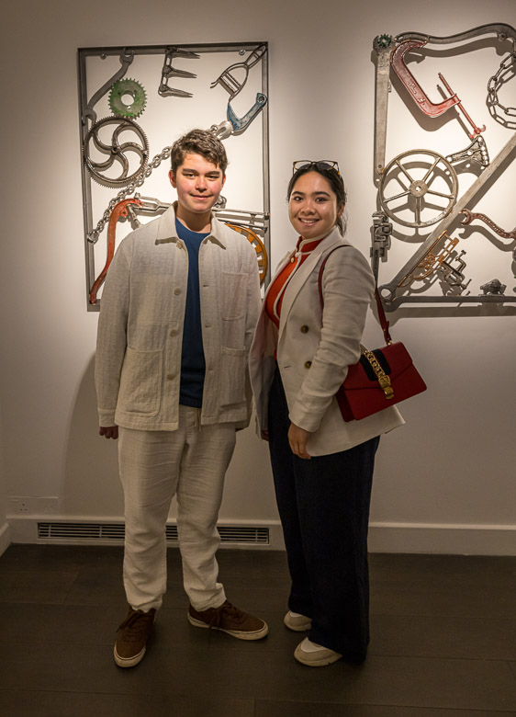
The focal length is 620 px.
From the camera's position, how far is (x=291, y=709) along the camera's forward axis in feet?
5.76

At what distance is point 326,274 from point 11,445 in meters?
1.72

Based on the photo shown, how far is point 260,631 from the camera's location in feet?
6.75

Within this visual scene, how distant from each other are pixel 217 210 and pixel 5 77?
0.97m

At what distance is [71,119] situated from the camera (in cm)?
240

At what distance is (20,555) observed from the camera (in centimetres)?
263

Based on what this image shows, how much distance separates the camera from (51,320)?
2566 mm

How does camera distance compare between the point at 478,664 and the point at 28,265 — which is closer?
the point at 478,664

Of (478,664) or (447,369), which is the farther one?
(447,369)

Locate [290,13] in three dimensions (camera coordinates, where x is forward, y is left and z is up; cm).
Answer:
(230, -12, 129)

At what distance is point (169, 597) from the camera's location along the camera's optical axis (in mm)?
2311

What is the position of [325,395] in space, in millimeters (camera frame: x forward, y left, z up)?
(1652, -181, -100)

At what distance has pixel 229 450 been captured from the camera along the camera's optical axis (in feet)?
6.68

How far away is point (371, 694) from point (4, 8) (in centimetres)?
271

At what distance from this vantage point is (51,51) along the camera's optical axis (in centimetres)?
236

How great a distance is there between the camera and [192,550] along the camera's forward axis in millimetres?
2072

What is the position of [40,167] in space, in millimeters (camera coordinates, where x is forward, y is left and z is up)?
(2447, 863, 757)

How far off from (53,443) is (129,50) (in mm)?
1617

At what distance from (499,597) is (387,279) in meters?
1.28

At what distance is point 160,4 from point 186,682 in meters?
2.36

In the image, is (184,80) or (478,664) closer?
(478,664)
